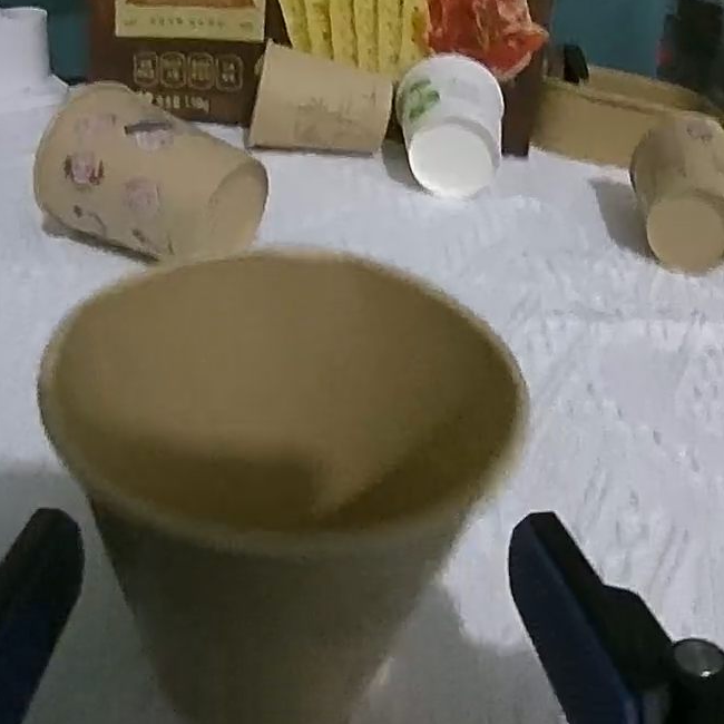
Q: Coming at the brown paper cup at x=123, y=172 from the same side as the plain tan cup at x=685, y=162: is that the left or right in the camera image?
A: right
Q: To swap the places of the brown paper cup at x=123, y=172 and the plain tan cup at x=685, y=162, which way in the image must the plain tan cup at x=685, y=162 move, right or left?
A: left
